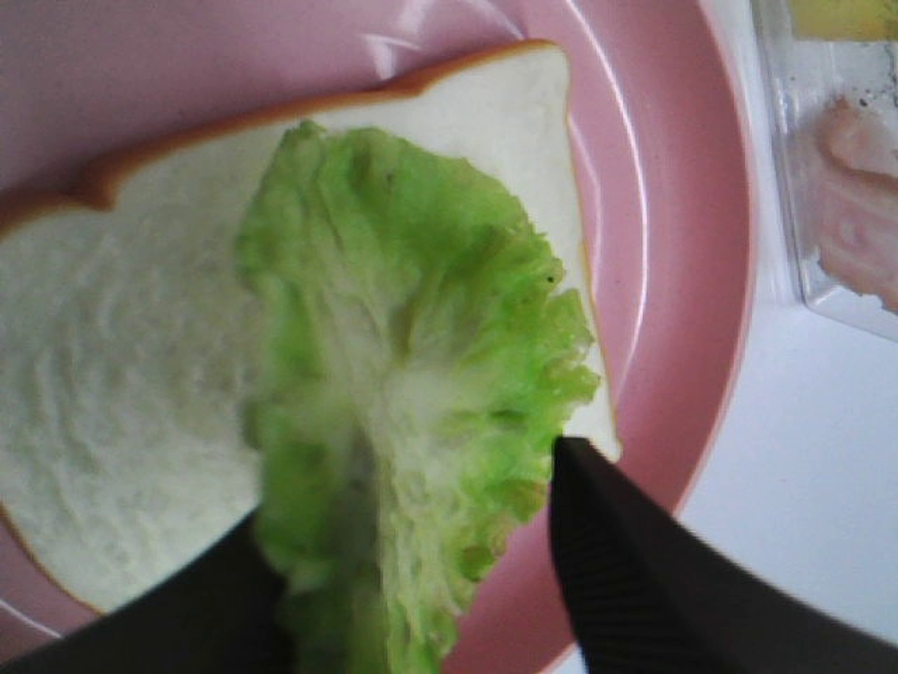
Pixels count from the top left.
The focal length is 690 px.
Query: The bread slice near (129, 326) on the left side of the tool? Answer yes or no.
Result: Yes.
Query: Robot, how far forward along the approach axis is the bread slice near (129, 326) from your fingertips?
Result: About 0.8 cm, forward only.
